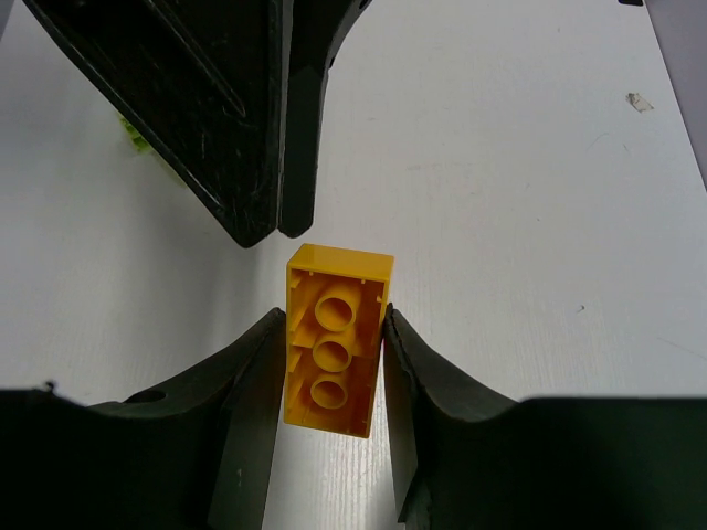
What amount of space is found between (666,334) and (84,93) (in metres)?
0.566

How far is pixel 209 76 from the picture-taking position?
11.7 cm

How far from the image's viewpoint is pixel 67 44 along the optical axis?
106mm

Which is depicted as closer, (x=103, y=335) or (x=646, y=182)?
(x=103, y=335)

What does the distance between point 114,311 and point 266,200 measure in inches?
10.14

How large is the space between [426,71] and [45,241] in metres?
0.385

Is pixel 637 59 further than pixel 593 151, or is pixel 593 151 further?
pixel 637 59

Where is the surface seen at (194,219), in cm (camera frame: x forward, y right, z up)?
(35.9, -13.2, 4.4)

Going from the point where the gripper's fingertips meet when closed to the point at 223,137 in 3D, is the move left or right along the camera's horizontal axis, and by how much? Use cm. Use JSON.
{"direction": "left", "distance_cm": 3.0}

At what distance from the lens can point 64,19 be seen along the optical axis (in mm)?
107

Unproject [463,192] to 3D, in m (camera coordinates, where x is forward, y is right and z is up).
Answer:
(0.404, 0.102, 0.074)

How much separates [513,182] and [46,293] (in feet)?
1.342

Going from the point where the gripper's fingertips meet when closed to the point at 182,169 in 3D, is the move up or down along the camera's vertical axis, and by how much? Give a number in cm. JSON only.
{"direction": "up", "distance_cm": 4.5}

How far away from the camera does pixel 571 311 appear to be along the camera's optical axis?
37.8 cm

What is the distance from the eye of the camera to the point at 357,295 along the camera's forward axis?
13.4 centimetres

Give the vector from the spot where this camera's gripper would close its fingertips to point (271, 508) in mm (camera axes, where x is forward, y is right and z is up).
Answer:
(145, -51, -146)

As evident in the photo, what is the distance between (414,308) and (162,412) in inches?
12.15

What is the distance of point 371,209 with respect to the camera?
38.5 centimetres

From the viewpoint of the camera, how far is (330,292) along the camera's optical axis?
13.3cm

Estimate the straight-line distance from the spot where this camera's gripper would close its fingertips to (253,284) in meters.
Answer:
0.211

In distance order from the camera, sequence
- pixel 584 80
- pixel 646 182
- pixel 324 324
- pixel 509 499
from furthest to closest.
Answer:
pixel 584 80 > pixel 646 182 > pixel 324 324 > pixel 509 499

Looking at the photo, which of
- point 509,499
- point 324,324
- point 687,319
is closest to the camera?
point 509,499

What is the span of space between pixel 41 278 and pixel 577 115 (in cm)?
52.3

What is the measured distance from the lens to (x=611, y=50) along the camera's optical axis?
500 mm

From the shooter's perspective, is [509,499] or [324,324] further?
[324,324]

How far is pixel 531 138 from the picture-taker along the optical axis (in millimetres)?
438

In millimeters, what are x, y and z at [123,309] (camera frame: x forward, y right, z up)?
(326, -175, -29)
